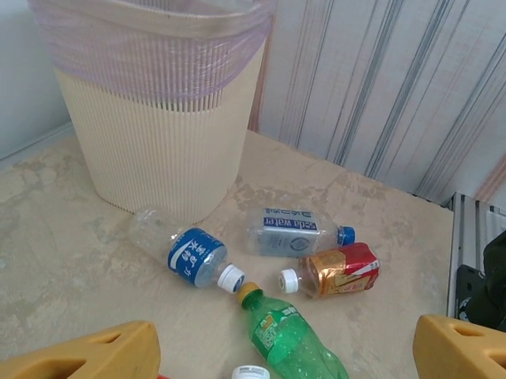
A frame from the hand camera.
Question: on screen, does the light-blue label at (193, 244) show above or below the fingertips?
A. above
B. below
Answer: A.

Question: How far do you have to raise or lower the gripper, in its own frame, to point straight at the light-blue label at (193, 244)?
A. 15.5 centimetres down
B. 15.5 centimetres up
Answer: A.

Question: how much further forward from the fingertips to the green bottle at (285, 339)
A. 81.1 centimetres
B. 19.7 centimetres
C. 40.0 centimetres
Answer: B.

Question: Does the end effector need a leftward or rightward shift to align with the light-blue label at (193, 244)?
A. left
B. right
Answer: A.

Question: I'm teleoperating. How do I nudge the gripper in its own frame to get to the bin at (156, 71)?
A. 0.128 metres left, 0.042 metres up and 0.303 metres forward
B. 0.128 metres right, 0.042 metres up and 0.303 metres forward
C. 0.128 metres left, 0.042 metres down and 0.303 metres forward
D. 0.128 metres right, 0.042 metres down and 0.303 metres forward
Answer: A.

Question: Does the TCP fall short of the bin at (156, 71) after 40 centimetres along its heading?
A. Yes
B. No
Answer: B.

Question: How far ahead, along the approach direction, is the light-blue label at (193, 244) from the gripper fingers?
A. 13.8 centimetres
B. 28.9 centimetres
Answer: B.

